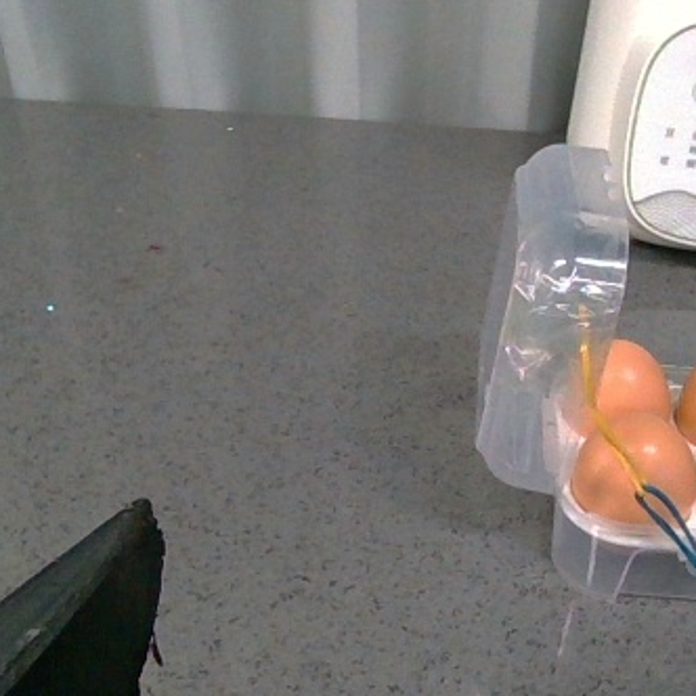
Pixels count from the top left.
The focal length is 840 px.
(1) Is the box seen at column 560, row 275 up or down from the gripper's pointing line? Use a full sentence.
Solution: For pointing at the box seen at column 560, row 275, the required vertical shift in gripper coordinates is down.
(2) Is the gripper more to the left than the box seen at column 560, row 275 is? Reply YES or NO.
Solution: YES
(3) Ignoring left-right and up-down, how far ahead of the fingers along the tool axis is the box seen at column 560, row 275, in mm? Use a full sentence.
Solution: The axial distance from the jaws to the box seen at column 560, row 275 is 141 mm.
